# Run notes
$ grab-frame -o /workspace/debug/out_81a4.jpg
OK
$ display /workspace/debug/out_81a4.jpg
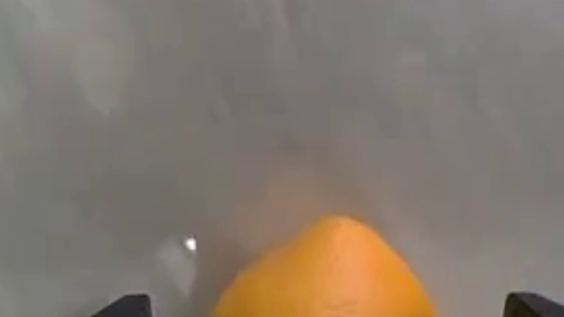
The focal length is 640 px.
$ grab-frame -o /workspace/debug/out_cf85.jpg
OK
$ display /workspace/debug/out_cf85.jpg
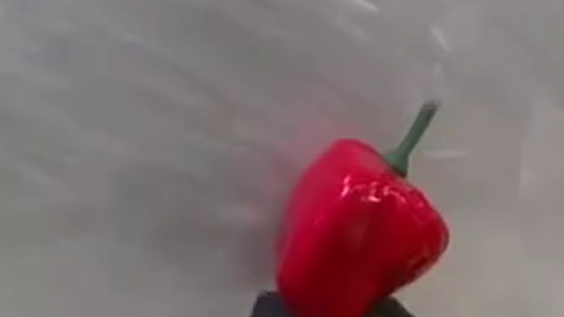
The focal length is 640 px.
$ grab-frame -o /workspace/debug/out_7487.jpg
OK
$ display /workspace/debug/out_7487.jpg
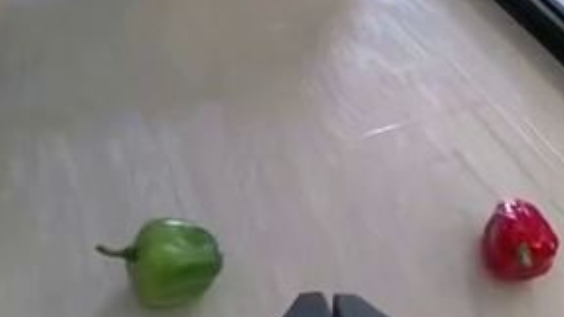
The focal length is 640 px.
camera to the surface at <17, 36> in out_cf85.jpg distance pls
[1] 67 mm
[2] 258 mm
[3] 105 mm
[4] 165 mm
3
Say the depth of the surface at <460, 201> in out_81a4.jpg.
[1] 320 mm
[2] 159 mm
2
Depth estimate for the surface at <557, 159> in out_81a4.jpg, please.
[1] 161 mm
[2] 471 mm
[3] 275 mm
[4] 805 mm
1
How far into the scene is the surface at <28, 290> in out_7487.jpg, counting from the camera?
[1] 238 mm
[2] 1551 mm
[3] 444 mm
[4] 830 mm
1
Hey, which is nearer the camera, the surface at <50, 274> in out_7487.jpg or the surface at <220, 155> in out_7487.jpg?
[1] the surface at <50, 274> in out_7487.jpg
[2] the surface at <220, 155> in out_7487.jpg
1
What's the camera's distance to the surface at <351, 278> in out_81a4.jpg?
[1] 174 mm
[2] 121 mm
2
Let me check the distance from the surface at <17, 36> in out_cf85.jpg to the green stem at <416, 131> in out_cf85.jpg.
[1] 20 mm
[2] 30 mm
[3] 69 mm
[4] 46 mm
3
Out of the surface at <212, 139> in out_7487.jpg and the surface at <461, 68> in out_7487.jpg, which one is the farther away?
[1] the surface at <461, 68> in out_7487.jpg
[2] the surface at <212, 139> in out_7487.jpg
1
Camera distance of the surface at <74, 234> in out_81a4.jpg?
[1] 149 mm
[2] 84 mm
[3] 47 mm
1
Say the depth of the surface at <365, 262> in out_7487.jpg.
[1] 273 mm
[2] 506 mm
1
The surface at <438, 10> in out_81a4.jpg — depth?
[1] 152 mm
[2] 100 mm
1
